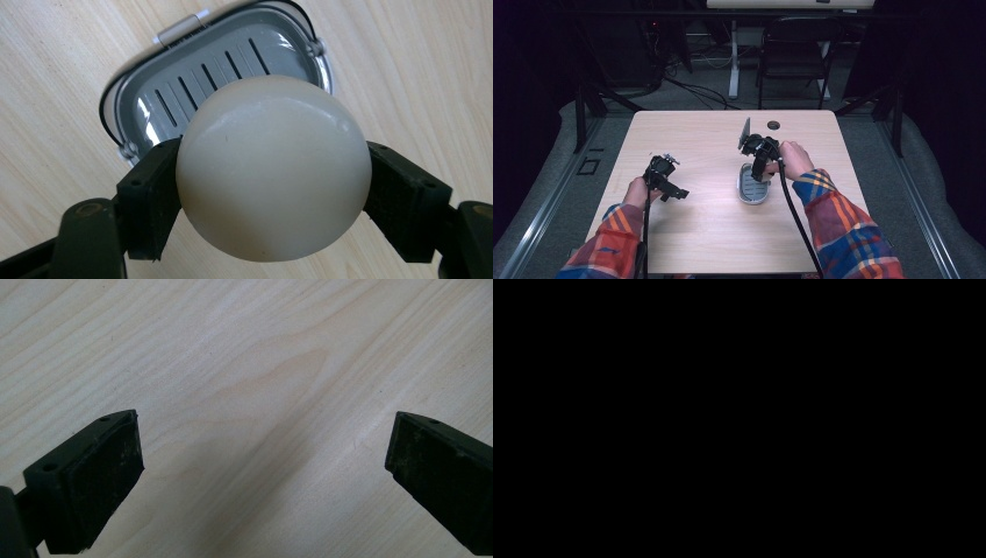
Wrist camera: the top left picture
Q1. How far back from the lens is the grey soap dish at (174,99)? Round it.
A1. 18 cm

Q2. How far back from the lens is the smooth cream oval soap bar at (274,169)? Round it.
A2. 8 cm

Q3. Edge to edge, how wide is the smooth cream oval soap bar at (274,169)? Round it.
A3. 6 cm

